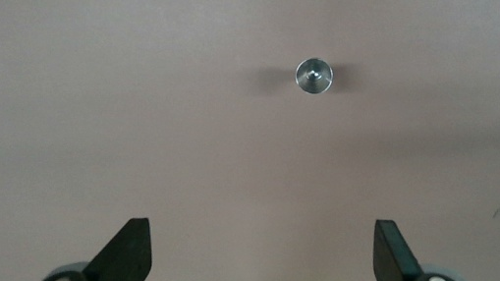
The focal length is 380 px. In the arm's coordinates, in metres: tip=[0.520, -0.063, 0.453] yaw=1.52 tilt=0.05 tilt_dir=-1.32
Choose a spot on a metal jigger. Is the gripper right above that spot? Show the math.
Metal jigger: pixel (314, 74)
Spot straight below the gripper: (293, 107)
Error right in the image ~ 0.034 m
Error up in the image ~ 0.055 m
Image right, in the arm's axes = (cos(yaw), sin(yaw)) = (cos(1.52), sin(1.52)) = (0.051, 0.999)
Image up, in the arm's axes = (-sin(yaw), cos(yaw)) = (-0.999, 0.051)
Move = error right * image right + error up * image up = 0.034 * (0.051, 0.999) + 0.055 * (-0.999, 0.051) = (-0.053, 0.037) m
Goal = tip + move = (0.520, -0.063) + (-0.053, 0.037) = (0.467, -0.026) m
Length of the move = sqrt((-0.053)**2 + 0.037**2) = 0.065 m
Lined up (within 0.02 m)? 0.065 >= 0.02, so no
